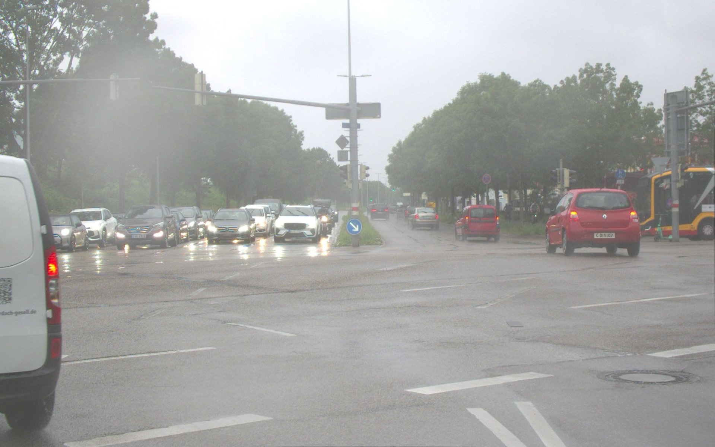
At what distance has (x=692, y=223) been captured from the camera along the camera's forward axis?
55421 millimetres

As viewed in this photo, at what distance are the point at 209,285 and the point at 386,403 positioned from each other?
10.7 meters

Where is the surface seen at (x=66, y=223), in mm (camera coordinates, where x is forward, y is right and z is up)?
(7401, -1675, -26)

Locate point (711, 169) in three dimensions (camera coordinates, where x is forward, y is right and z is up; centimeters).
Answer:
(5552, 1551, 213)

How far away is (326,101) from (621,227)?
22.1 metres

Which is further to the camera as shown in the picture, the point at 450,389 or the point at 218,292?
the point at 218,292

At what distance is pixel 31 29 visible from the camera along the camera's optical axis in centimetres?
5474

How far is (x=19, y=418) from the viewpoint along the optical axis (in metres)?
7.29

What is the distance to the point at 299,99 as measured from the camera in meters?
46.6

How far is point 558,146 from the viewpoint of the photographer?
68952 millimetres

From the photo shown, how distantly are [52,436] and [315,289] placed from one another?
11.3 meters

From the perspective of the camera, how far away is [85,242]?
7469 millimetres

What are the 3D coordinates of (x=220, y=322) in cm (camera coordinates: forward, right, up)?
(1477, -155, -119)

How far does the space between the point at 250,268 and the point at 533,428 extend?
1475 centimetres

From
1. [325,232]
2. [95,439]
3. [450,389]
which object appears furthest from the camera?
[325,232]

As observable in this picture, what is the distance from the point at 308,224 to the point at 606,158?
25288 millimetres

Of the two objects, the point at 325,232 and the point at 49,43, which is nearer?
the point at 325,232

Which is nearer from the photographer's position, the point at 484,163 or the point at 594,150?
the point at 594,150

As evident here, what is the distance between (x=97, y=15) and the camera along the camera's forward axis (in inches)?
2332

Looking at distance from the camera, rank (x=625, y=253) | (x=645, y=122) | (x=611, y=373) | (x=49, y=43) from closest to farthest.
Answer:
(x=611, y=373) → (x=625, y=253) → (x=49, y=43) → (x=645, y=122)

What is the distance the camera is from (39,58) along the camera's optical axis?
5475cm

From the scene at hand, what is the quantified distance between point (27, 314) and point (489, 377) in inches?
183

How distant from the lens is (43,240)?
732cm
